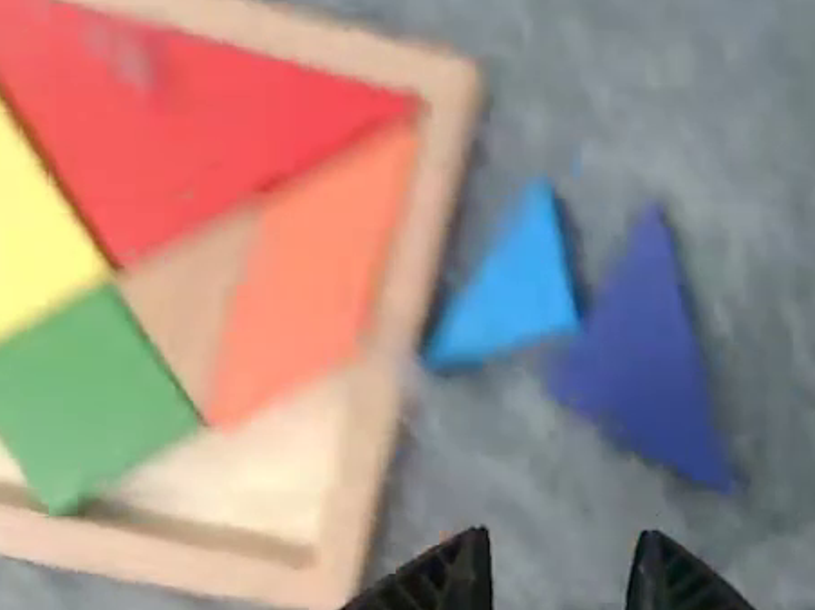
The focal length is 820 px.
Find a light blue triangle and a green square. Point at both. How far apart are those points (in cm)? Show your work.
Light blue triangle: pixel (517, 302), depth ≈ 17.1 cm
Green square: pixel (80, 397), depth ≈ 16.3 cm
Gap across the image ≈ 8.9 cm
Depth gap = 17.1 - 16.3 = 0.8 cm
Distance = √(gap across the image² + depth gap²) = √(8.9² + 0.8²) = 8.9 cm
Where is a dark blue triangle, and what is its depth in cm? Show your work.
Position in the image: (631, 374)
Edges: (550, 384), (699, 346)
Size in pixels = √((699 - 550)² + (384 - 346)²) = 154 px
Actual size ≈ 3.3 cm
Distance = focal length × actual size / size in pixels = 820 × 3.3 / 154 = 17.6 cm
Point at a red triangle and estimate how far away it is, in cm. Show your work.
Position in the image: (156, 123)
Edges: (131, 261), (193, 36)
Size in pixels = √((193 - 131)² + (261 - 36)²) = 233 px
Actual size ≈ 4.6 cm
Distance = focal length × actual size / size in pixels = 820 × 4.6 / 233 = 16.2 cm
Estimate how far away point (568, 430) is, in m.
0.181
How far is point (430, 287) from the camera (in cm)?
17.2
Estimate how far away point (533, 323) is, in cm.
17.1
